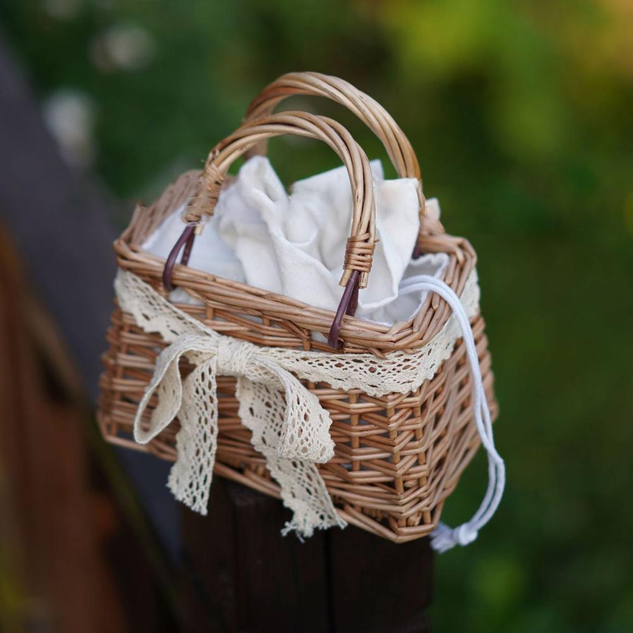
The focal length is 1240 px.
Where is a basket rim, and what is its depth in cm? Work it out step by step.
Pixel: (284, 304)
Edge pixels: (112, 246), (447, 320)
Apparent span = √((447 - 112)² + (320 - 246)²) = 343 px
Actual span ≈ 20.8 cm
Distance = focal length · actual span / apparent span = 1240 · 20.8 / 343 = 75.2 cm
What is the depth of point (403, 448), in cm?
73.6
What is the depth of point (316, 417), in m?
0.72
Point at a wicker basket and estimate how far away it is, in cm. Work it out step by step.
Pixel: (364, 428)
Edge pixels: (208, 159), (427, 532)
Apparent span = √((427 - 208)² + (532 - 159)²) = 433 px
Actual span ≈ 26.5 cm
Distance = focal length · actual span / apparent span = 1240 · 26.5 / 433 = 75.9 cm
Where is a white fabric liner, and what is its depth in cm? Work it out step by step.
Pixel: (267, 375)
Edge pixels: (286, 530), (318, 175)
Apparent span = √((318 - 286)² + (530 - 175)²) = 356 px
Actual span ≈ 22.2 cm
Distance = focal length · actual span / apparent span = 1240 · 22.2 / 356 = 77.3 cm
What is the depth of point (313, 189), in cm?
80.1
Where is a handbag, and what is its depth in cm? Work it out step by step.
Pixel: (302, 358)
Edge pixels: (158, 202), (473, 536)
Apparent span = √((473 - 158)² + (536 - 202)²) = 459 px
Actual span ≈ 28.2 cm
Distance = focal length · actual span / apparent span = 1240 · 28.2 / 459 = 76.2 cm
